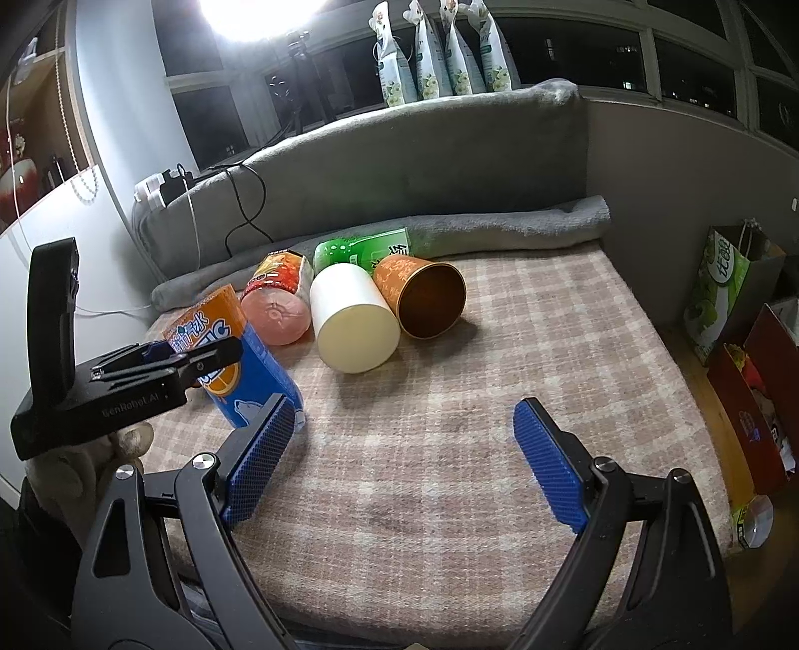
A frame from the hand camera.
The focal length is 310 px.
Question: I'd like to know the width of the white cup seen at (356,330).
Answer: My estimate is 6.3 cm.

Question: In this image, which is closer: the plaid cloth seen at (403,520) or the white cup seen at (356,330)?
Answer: The plaid cloth.

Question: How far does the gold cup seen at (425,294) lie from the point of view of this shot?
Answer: The gold cup seen at (425,294) sits about 30.3 cm away.

